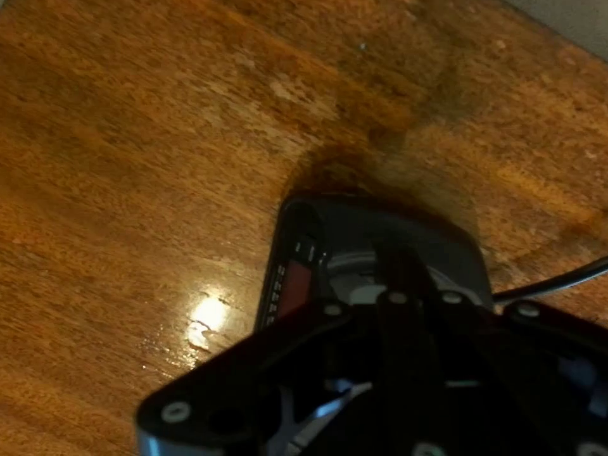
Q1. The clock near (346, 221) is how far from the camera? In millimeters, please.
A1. approximately 195 mm

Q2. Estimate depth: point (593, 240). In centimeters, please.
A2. approximately 23.6 cm

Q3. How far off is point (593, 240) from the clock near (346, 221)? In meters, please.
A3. approximately 0.137 m

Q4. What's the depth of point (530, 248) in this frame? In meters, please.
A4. approximately 0.237 m

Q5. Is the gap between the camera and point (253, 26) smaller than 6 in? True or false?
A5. false

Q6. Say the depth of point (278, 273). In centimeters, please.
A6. approximately 21.7 cm

